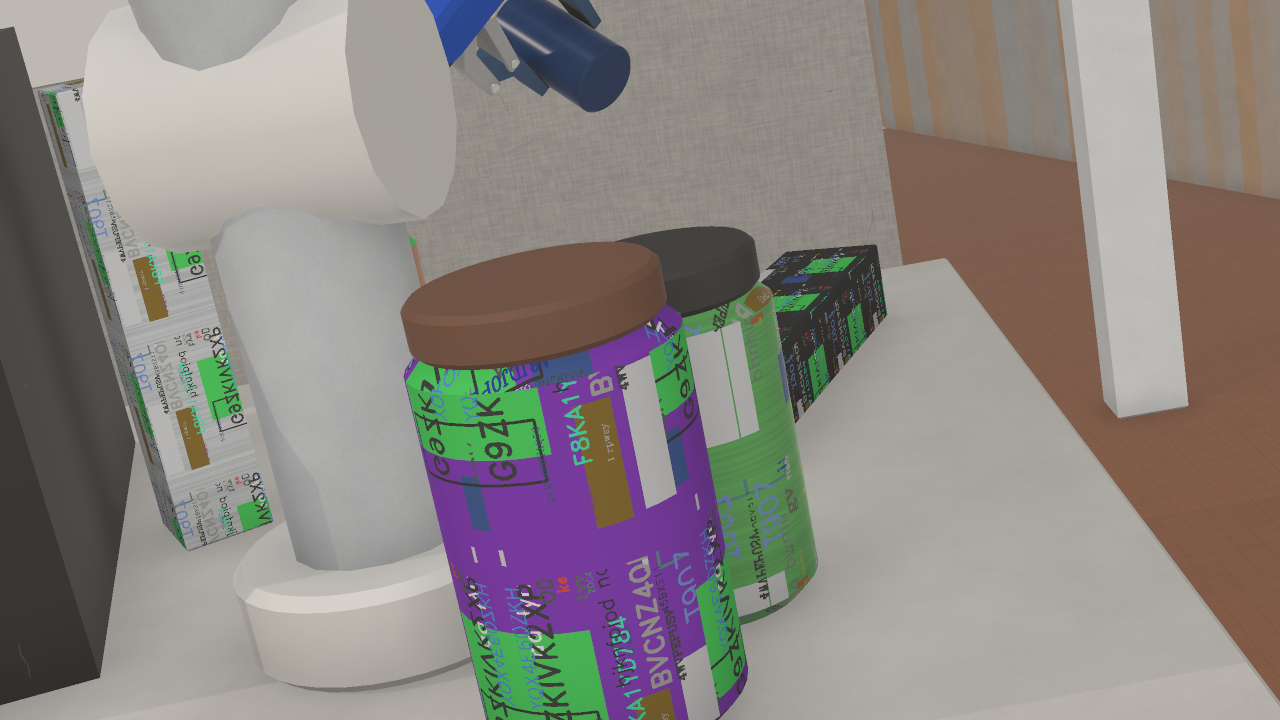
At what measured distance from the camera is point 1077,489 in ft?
1.94

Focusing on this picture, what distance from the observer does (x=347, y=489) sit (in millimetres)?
543

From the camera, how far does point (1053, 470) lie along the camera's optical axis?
0.61 metres

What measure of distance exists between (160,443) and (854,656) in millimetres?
326

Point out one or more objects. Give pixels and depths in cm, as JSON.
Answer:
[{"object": "jar", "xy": [574, 487], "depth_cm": 43.7}]

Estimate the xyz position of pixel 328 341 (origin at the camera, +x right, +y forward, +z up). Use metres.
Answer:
(-0.099, 0.528, 0.006)

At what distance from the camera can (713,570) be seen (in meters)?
0.47

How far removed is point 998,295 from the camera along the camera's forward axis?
3.25 metres

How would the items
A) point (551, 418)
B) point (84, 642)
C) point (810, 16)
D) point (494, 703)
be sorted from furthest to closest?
point (810, 16) > point (84, 642) > point (494, 703) > point (551, 418)

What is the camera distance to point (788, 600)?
541 millimetres

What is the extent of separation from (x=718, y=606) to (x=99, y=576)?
0.29 m

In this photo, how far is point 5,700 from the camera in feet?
1.93

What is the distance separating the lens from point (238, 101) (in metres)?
0.50

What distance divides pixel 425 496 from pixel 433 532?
13 mm

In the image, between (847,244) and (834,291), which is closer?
(834,291)

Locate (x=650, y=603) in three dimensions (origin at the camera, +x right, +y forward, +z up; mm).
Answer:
(3, 451, -66)

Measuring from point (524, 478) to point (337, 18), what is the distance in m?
0.15

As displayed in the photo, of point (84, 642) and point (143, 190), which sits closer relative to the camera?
point (143, 190)
